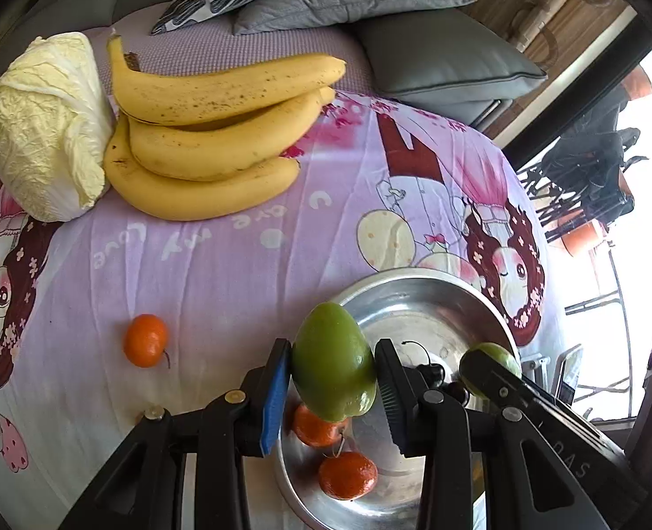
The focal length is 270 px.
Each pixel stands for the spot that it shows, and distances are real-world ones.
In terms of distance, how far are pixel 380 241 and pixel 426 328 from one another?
85 mm

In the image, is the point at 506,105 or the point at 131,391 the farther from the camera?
the point at 506,105

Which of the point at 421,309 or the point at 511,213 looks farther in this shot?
the point at 511,213

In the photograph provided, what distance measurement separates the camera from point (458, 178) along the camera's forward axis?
305 millimetres

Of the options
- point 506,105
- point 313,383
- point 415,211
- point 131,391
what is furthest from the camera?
point 506,105

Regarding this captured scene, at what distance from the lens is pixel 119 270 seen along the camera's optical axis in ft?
0.54

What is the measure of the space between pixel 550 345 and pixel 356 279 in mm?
293

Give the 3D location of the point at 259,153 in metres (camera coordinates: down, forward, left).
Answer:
(-0.080, 0.179, 0.048)

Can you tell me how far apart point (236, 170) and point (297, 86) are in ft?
0.25

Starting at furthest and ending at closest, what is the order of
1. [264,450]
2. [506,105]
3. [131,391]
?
1. [506,105]
2. [131,391]
3. [264,450]

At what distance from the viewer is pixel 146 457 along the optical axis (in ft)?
0.15

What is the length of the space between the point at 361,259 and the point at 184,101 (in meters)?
0.18

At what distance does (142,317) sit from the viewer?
0.14 m

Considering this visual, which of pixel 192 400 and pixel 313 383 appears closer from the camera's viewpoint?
pixel 313 383

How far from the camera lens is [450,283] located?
0.20m

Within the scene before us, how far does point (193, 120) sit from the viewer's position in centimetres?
14.8

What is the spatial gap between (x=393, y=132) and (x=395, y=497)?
390 mm

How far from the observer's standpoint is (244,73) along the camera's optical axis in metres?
0.14

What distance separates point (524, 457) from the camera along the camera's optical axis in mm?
45

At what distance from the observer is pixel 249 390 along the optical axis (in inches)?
3.16

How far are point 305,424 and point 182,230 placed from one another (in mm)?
169

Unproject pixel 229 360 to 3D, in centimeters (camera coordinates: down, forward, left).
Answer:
(6.5, 16.9, 6.7)

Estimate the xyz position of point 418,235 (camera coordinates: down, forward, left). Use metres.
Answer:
(-0.029, 0.246, -0.088)
